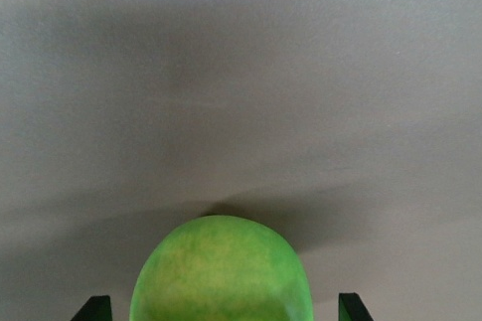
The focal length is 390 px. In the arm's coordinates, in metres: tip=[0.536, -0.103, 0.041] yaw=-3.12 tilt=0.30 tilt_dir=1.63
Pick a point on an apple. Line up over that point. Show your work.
Apple: at (221, 316)
Going straight down, the gripper lands at: (225, 301)
Offset right in the picture ≈ -0.001 m
Offset up in the picture ≈ 0.007 m, ignoring height (the point only appears below the landing spot because of the viewpoint)
Picture right, in the arm's axes = (cos(yaw), sin(yaw)) = (cos(-3.12), sin(-3.12)) = (-1.000, -0.022)
Picture up, in the arm's axes = (-sin(yaw), cos(yaw)) = (0.022, -1.000)
Move = offset right * picture right + offset up * picture up = -0.001 * (-1.000, -0.022) + 0.007 * (0.022, -1.000) = (0.001, -0.007) m
Target = tip + move = (0.536, -0.103) + (0.001, -0.007) = (0.537, -0.110) m
Length of the move = sqrt(0.001^2 + (-0.007)^2) = 0.007 m
Lined up before the move (within 0.02 m)? 0.007 < 0.02, so yes
